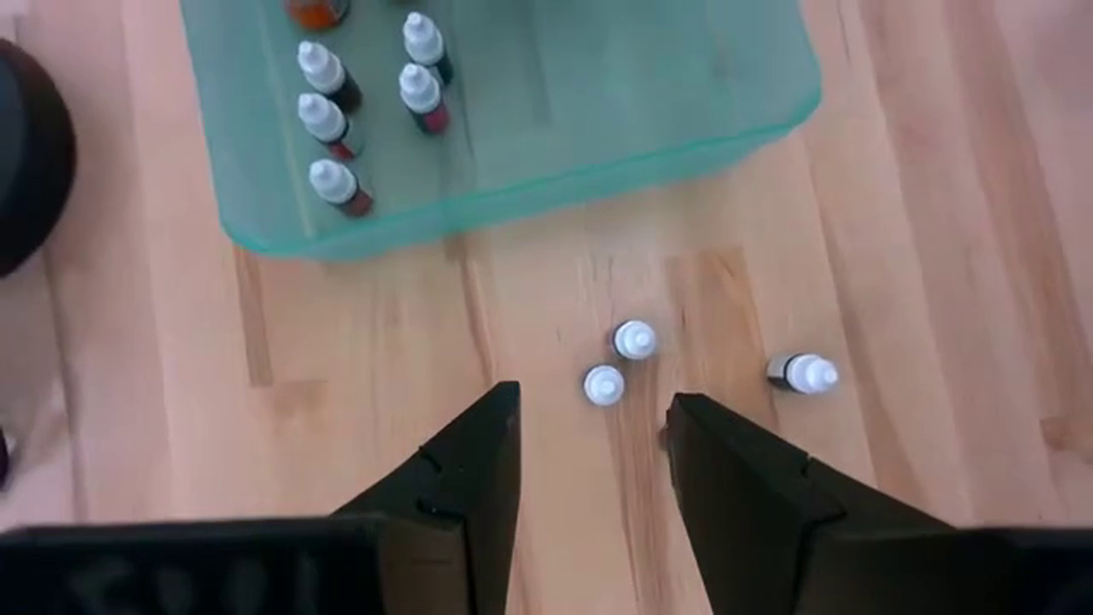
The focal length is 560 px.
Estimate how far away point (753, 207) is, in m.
0.290
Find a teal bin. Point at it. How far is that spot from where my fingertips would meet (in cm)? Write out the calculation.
Where the fingertips would meet: pixel (602, 409), depth: about 11.0 cm
Teal bin: pixel (617, 94), depth: about 29.4 cm
Ahead = object depth - fingertip depth = 29.4 - 11.0 = 18.4 cm
Right of the fingertips: about 2.5 cm
Down from the fingertips: about -13.5 cm
Straight-line distance = sqrt(ahead^2 + right^2 + down^2) = sqrt(18.4^2 + 2.5^2 + (-13.5)^2) = 23.0 cm
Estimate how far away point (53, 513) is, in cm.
27.1
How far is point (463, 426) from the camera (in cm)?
8.4
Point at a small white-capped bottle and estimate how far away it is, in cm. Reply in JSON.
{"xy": [803, 374], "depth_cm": 24.6}
